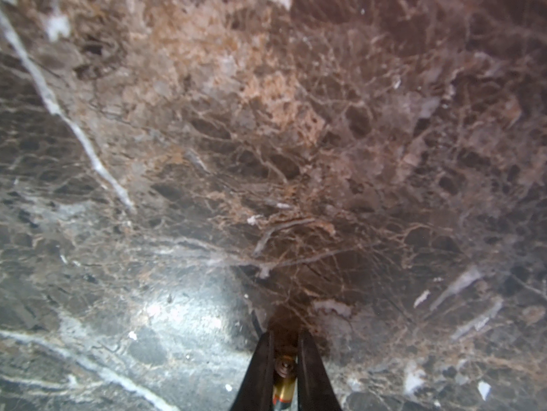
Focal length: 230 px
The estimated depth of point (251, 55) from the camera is 8 centimeters.
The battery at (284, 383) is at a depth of 9 centimeters.
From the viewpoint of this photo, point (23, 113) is 9 centimeters away.
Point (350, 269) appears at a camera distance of 9 centimeters.
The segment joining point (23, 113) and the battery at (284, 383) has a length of 14 centimeters.
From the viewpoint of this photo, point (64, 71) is 9 centimeters away.
